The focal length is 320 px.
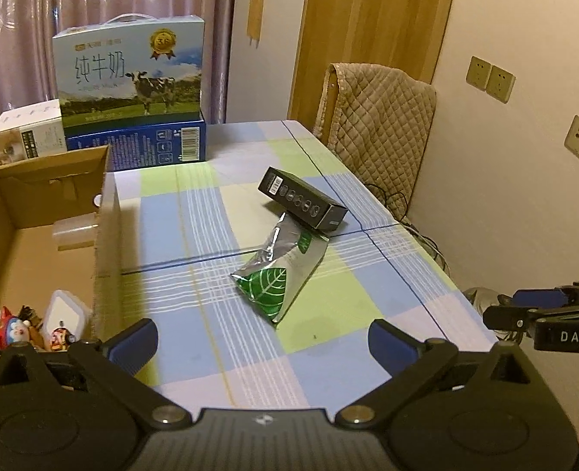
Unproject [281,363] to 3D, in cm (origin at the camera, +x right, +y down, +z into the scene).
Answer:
(-0.8, 14.3, 34.4)

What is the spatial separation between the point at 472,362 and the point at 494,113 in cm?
94.6

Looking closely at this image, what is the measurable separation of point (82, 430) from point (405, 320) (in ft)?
1.405

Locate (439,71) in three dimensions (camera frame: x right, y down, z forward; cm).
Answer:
(51.0, -54.4, 89.3)

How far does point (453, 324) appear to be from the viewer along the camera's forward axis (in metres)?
0.417

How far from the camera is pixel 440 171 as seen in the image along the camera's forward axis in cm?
99.6

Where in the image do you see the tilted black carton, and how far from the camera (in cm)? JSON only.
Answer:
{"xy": [302, 199], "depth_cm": 48.3}

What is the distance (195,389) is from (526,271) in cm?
88.2

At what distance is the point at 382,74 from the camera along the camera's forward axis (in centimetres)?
81.7

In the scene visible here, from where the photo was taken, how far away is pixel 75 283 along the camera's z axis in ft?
1.196

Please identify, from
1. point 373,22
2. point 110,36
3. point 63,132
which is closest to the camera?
point 110,36

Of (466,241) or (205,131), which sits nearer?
(205,131)

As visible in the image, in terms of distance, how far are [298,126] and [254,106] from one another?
0.378m

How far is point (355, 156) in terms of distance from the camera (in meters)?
0.921

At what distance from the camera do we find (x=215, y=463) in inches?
1.75

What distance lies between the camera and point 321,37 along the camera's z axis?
0.728 meters

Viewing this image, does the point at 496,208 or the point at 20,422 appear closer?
the point at 20,422

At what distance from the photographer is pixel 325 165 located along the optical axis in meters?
0.702
